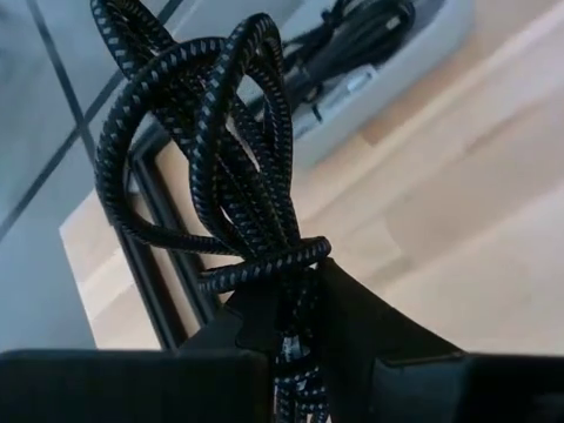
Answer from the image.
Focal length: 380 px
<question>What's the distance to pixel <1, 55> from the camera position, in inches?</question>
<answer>Approximately 87.9in</answer>
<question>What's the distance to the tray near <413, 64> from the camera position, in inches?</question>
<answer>Approximately 9.9in</answer>
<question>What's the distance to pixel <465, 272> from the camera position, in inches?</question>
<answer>Approximately 10.0in</answer>
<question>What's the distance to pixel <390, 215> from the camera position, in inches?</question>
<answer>Approximately 11.0in</answer>
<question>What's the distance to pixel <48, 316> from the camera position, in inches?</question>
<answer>Approximately 69.0in</answer>
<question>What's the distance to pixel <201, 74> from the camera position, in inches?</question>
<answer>Approximately 3.5in</answer>
